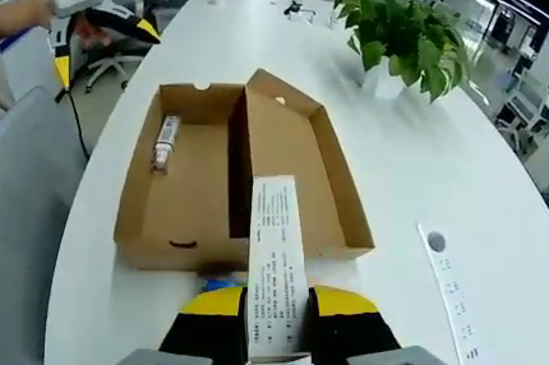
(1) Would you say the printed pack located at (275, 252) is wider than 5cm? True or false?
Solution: false
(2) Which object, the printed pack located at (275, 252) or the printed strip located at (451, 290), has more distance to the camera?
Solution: printed strip
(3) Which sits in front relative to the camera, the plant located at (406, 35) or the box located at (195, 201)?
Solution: box
